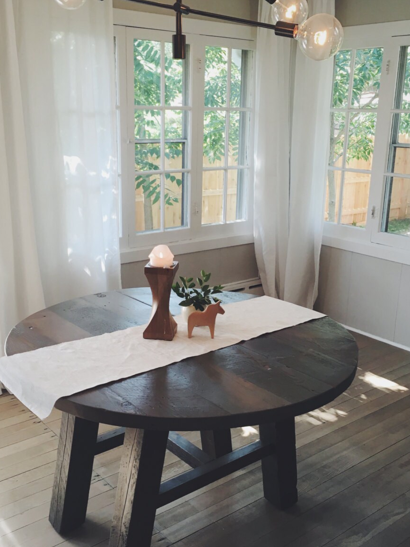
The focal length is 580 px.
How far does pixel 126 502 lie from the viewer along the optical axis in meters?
1.88

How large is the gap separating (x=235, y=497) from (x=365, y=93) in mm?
2948

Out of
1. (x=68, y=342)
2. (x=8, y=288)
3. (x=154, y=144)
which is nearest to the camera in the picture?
(x=68, y=342)

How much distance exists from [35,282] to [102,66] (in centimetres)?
129

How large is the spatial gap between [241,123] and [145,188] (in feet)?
3.28

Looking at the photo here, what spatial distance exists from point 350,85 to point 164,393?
3.22m

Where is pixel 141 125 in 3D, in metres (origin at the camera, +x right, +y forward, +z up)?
(-0.41, 3.78, 0.96)

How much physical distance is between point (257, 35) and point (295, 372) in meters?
3.04

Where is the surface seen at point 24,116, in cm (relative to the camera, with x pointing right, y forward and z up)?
(-98, 317, 85)

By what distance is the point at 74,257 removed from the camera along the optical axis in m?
3.47

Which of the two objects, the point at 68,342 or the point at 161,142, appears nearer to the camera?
the point at 68,342

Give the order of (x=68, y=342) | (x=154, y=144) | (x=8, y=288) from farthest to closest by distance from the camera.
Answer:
(x=154, y=144) > (x=8, y=288) > (x=68, y=342)

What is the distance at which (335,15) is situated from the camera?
13.8ft

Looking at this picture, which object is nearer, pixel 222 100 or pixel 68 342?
pixel 68 342

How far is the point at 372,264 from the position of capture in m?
4.21

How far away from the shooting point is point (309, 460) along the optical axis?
275 cm

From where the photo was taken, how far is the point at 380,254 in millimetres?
4124

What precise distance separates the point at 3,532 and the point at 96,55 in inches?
98.5

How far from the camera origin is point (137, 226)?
392cm

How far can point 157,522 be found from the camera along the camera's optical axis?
91.5 inches

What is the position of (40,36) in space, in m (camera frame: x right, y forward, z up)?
(-0.88, 3.13, 1.27)

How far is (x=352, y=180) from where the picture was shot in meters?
4.33

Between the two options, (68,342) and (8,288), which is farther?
(8,288)
